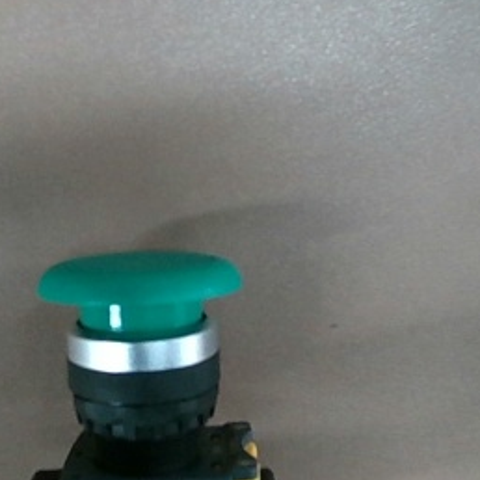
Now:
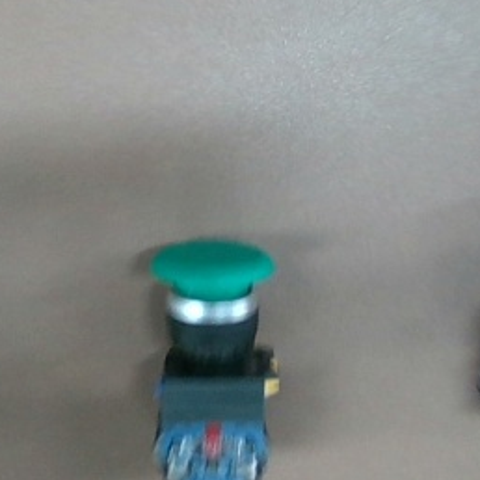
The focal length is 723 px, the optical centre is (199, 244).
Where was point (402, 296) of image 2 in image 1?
[471, 295]
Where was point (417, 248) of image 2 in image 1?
out of view
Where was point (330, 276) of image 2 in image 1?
[364, 267]
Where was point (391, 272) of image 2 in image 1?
[454, 260]
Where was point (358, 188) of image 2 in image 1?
[405, 135]
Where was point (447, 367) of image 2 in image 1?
out of view
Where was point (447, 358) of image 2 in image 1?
out of view
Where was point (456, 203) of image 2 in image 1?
out of view
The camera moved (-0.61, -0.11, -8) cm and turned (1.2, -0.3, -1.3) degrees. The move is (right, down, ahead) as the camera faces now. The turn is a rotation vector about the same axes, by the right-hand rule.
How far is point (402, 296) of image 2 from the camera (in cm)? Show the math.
In image 1: (471, 295)
Lens distortion: small
Without the rotation = (471, 295) rotated by (-1.2, 0.3, 1.3) degrees = (474, 317)
Disparity in x = 474 − 402 = 72 px
Pixels from centre = 474 − 199 = 275 px
Depth = (focal length × move right − pixels from centre × move ahead) / disparity = (723 × (-0.61) − 275 × (-8)) / 72 = (-441.03 − (-2200)) / 72 = 1758.97 / 72 = 24.4 cm
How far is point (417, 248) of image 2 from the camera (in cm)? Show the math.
In image 1: out of view, so can't triangulate
Depth by eye ≈ 24.2 cm
